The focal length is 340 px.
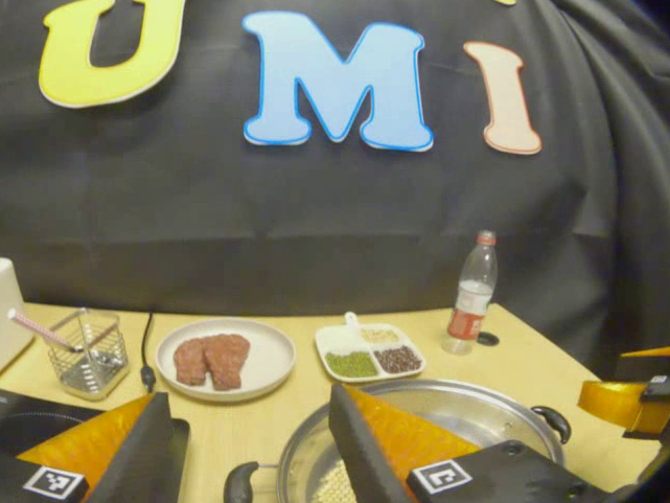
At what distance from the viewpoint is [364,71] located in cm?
57.5

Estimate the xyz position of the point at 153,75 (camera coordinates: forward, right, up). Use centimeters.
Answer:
(45.2, -29.6, 36.2)

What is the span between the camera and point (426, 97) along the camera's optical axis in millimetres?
625

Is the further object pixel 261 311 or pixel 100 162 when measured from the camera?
pixel 261 311

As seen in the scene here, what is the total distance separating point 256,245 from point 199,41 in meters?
0.458

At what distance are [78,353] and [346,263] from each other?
0.508 metres

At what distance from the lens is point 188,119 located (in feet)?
1.647

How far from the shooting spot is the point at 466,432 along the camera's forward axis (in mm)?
330

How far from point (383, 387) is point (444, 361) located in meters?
0.240

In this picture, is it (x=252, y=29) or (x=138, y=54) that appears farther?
(x=252, y=29)

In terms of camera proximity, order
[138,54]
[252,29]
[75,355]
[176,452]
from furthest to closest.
[252,29] → [138,54] → [75,355] → [176,452]

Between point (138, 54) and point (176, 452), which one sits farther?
point (138, 54)

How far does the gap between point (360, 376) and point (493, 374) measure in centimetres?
25.8

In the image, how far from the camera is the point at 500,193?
73.6cm

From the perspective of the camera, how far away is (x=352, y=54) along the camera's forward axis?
566 mm

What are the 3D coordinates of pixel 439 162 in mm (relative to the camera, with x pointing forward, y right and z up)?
(664, 230, 205)

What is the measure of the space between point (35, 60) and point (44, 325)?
2.123 ft

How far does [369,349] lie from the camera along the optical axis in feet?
1.815

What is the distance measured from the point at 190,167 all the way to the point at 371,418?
54.3 cm

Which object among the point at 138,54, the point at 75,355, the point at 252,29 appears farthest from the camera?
the point at 252,29

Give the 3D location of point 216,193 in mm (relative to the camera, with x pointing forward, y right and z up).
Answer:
(554, -205, 117)

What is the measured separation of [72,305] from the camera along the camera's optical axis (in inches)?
21.03

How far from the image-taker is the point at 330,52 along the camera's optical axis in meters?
0.547
